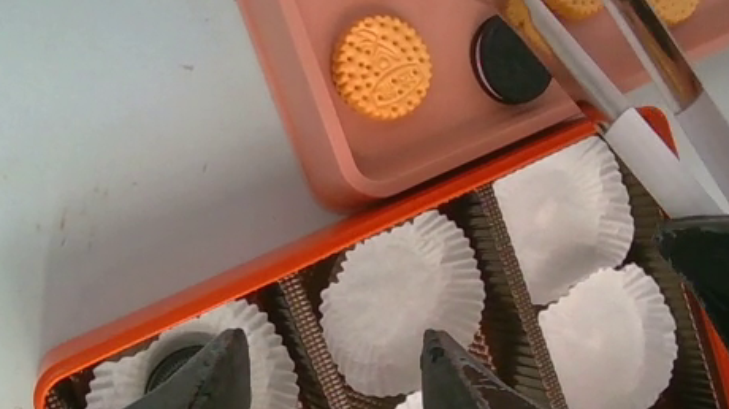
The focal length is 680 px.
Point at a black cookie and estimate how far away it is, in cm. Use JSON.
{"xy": [512, 76], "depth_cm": 34.2}
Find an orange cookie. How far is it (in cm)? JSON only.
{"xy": [381, 57], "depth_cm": 31.5}
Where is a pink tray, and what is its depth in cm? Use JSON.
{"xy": [368, 157], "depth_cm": 32.6}
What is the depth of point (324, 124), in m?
0.297
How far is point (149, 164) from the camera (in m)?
0.306
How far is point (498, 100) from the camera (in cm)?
34.8
